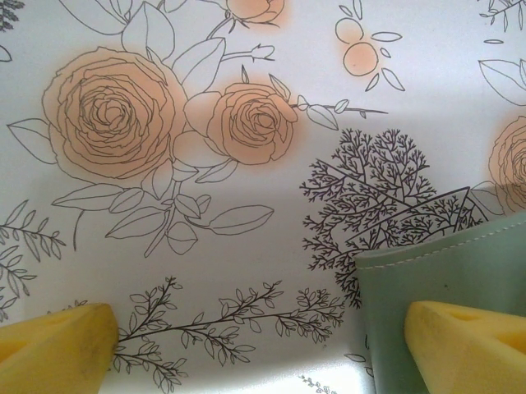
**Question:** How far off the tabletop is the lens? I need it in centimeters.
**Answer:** 10 centimetres.

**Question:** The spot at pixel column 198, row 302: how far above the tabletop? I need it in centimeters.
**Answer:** 0 centimetres.

